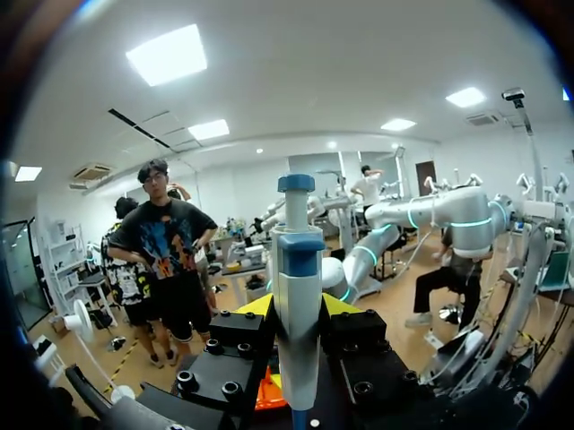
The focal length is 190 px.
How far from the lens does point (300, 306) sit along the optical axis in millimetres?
86

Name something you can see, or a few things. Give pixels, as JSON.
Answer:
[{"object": "pipette", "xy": [296, 252]}]

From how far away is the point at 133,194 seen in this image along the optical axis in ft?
13.615

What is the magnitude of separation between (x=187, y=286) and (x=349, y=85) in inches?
105.10

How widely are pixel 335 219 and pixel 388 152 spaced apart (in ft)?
13.726

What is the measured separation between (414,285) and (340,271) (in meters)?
2.344

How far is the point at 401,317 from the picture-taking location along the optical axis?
1.602 m

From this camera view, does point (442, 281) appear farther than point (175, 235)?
Yes

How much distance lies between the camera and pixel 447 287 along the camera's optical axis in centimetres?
130.9

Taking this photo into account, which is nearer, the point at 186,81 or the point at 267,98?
the point at 186,81

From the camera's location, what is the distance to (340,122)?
10.621 feet

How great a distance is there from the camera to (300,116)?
279.5 cm

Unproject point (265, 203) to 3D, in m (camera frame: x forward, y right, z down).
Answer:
(5.087, -0.829, -0.551)

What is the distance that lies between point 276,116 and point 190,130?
4.497 ft

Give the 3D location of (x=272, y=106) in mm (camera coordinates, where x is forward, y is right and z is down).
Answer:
(2275, -328, -1647)

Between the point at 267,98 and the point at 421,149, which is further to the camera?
the point at 421,149

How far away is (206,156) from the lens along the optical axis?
3.633 meters

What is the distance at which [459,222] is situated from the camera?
34.6 centimetres
